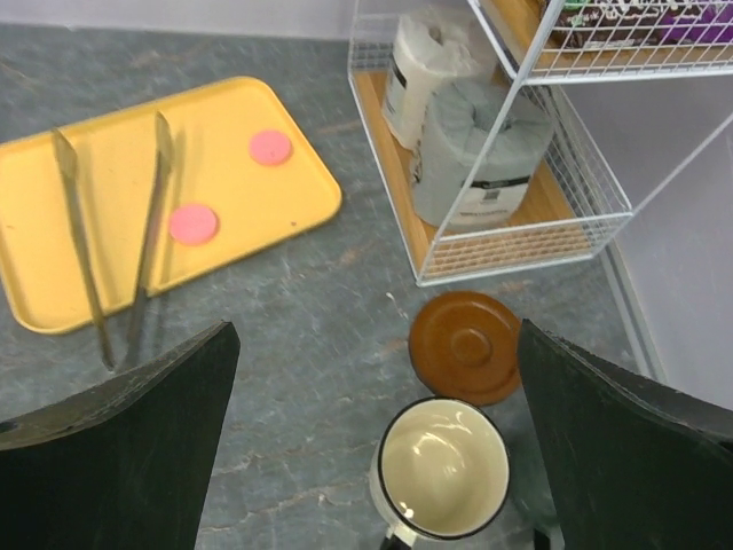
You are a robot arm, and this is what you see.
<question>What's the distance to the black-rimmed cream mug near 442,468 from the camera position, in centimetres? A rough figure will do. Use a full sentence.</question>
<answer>The z-distance from the camera to the black-rimmed cream mug near 442,468 is 40 centimetres.</answer>
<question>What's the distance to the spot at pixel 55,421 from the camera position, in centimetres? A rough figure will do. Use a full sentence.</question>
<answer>The z-distance from the camera to the spot at pixel 55,421 is 8 centimetres.</answer>
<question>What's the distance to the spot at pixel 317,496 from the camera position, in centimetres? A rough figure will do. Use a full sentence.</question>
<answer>The z-distance from the camera to the spot at pixel 317,496 is 38 centimetres.</answer>
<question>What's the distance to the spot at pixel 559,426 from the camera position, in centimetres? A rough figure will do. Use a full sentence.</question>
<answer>The z-distance from the camera to the spot at pixel 559,426 is 11 centimetres.</answer>
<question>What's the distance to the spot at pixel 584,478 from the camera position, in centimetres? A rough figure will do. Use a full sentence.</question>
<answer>The z-distance from the camera to the spot at pixel 584,478 is 10 centimetres.</answer>
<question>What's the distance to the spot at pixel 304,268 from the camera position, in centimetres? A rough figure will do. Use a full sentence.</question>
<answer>The z-distance from the camera to the spot at pixel 304,268 is 48 centimetres.</answer>
